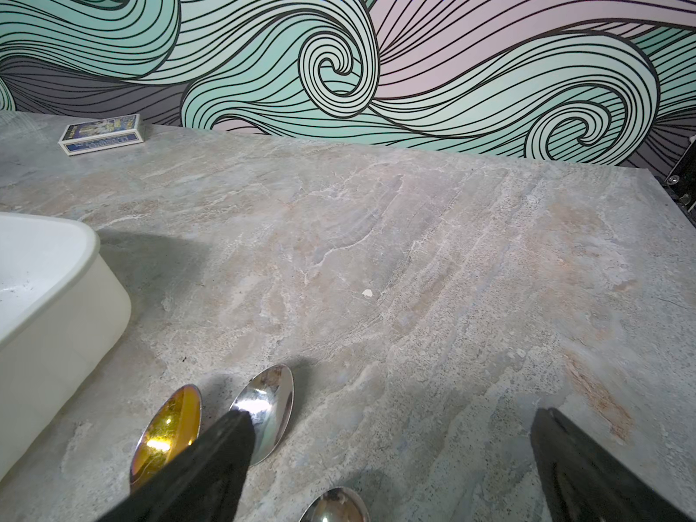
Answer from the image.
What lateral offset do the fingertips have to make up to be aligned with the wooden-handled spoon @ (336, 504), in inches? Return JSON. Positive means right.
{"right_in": -0.9}
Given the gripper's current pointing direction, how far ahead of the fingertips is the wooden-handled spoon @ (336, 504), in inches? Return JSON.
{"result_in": 0.6}
